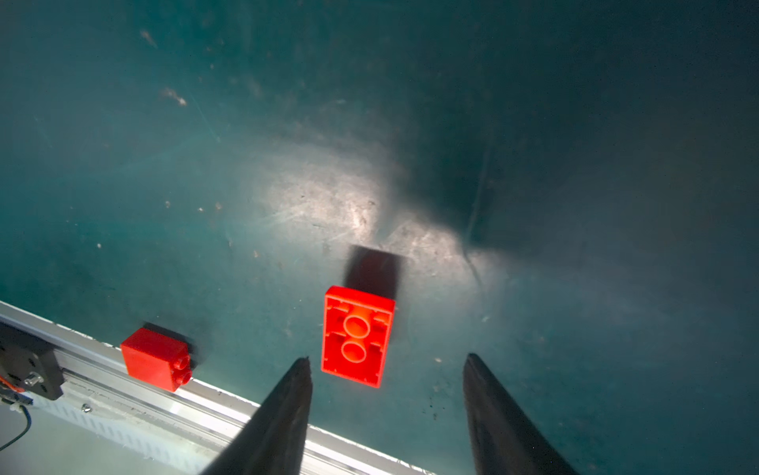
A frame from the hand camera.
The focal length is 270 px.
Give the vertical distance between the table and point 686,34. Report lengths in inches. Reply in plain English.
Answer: It's 0.0 in up.
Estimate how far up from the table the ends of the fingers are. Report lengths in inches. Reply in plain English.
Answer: I'd estimate 1.9 in.
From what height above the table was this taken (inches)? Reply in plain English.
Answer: It's 4.5 in up.
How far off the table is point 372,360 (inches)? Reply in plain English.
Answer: It's 0.8 in up.
